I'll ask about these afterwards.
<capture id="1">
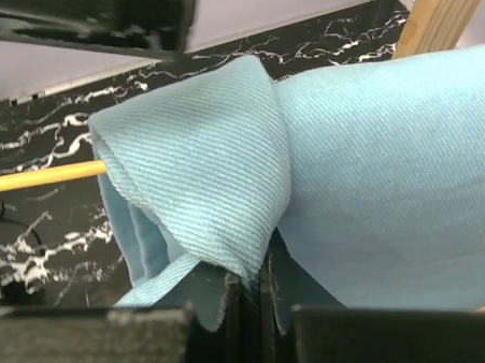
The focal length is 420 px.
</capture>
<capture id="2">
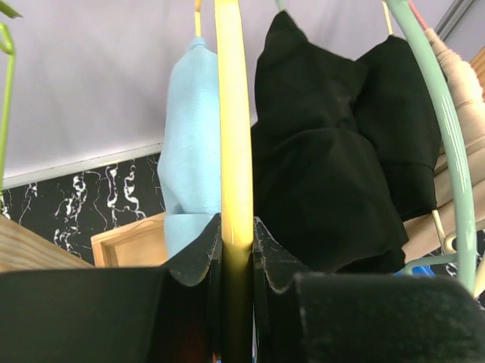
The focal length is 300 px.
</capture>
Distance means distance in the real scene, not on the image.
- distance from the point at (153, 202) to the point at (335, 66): 481 millimetres.
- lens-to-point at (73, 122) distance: 586 millimetres.
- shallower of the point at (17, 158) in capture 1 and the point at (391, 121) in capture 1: The point at (391, 121) in capture 1.
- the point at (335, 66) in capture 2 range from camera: 294 millimetres.
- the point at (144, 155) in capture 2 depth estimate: 699 millimetres.
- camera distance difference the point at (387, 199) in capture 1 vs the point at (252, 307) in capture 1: 38 millimetres.
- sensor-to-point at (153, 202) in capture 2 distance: 645 millimetres.
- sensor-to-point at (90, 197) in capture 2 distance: 642 millimetres.
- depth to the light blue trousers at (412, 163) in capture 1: 125 millimetres.
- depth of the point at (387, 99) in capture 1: 125 millimetres.
